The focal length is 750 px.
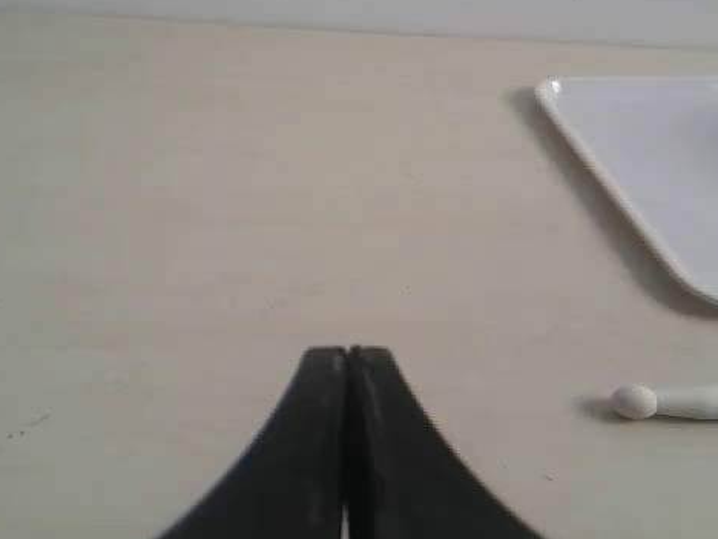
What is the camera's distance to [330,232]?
427 millimetres

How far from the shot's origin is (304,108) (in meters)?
0.54

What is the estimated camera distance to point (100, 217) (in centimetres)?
42.1

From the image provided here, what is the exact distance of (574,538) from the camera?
298 mm

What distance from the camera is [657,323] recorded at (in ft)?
1.29

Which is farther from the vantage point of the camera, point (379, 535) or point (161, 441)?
point (161, 441)

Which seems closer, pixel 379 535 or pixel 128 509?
pixel 379 535

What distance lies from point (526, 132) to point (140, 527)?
0.37 metres

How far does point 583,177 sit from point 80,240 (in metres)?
0.31

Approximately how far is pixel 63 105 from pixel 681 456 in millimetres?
429

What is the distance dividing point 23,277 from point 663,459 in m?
0.31

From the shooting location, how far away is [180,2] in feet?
2.07

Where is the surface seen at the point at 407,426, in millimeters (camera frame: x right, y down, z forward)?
(6, 19, 93)

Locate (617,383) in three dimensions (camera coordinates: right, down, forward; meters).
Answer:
(0.120, 0.052, 0.360)

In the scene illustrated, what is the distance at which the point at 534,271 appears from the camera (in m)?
0.42

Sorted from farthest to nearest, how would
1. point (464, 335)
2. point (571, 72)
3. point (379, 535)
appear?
point (571, 72)
point (464, 335)
point (379, 535)

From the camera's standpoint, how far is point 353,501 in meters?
0.10

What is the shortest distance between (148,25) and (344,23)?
16.9cm

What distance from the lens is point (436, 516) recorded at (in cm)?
7.5

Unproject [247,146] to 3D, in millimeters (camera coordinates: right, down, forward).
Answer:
(-73, -81, 491)

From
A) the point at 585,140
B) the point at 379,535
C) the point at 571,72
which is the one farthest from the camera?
the point at 571,72

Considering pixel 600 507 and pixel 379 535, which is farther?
pixel 600 507

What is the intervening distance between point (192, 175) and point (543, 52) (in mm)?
348
